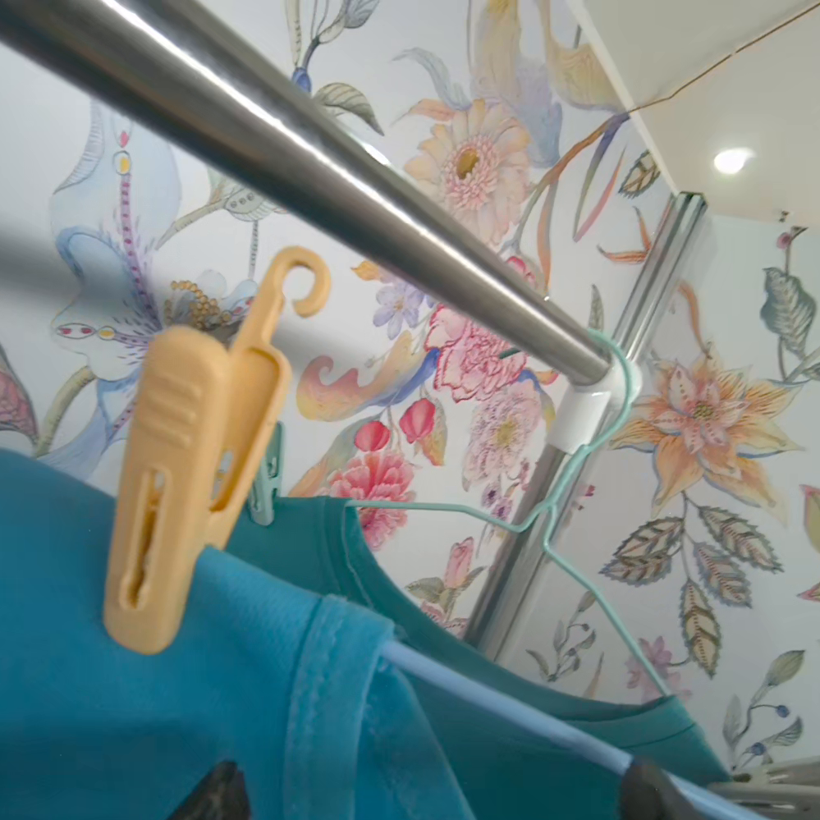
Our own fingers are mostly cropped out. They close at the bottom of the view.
the yellow clothespin left/right of gripper: left
the yellow clothespin ahead of fingertips along the tool axis: 0.024 metres
the yellow clothespin up/down from approach axis (gripper frame): up by 0.045 metres
